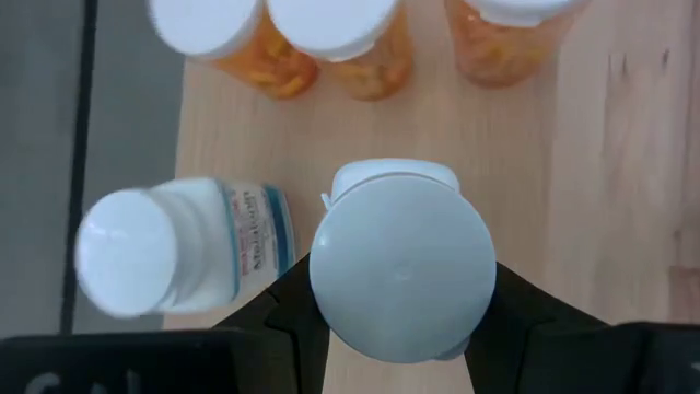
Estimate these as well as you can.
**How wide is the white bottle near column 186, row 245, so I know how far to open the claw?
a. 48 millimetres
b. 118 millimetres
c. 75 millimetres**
a. 48 millimetres

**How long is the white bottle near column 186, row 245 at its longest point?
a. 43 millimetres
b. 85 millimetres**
b. 85 millimetres

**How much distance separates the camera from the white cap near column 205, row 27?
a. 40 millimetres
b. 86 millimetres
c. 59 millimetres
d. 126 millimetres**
d. 126 millimetres

